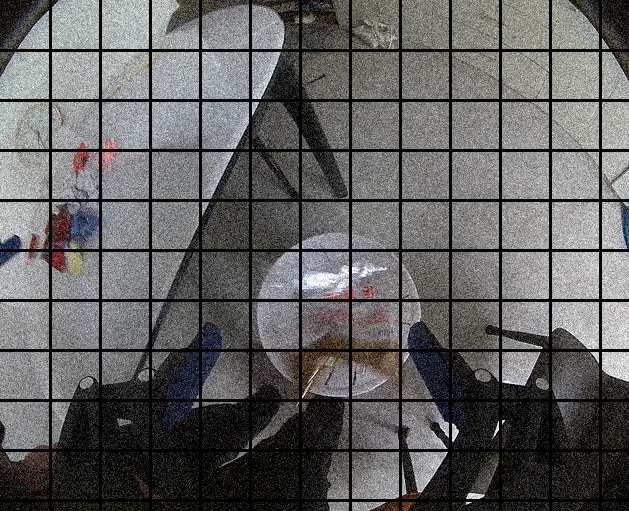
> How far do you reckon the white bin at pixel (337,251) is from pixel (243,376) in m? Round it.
0.77
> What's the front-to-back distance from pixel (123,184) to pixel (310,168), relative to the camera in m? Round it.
0.82
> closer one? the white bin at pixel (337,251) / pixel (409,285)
pixel (409,285)
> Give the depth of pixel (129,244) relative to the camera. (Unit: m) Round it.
0.19
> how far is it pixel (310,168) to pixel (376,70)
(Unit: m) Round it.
0.85
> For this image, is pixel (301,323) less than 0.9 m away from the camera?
Yes.
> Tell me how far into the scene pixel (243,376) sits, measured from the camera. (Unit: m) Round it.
0.91
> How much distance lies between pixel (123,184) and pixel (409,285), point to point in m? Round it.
0.42
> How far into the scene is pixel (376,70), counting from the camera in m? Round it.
1.11
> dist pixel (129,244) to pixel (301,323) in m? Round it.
0.38
